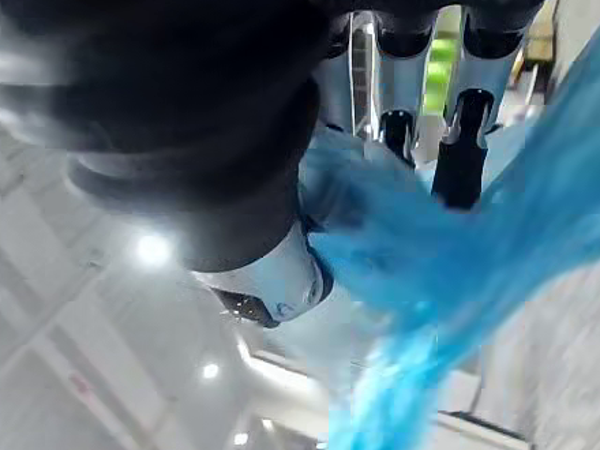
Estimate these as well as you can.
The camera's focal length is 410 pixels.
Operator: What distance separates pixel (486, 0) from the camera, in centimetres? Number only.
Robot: 6.3
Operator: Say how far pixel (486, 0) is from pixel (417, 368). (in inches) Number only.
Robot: 4.5
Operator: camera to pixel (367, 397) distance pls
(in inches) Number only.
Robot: 5.9
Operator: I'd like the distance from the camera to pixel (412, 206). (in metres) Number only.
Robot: 0.115
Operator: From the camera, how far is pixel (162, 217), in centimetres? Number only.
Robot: 7.2
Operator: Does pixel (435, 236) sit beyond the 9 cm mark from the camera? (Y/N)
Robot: Y
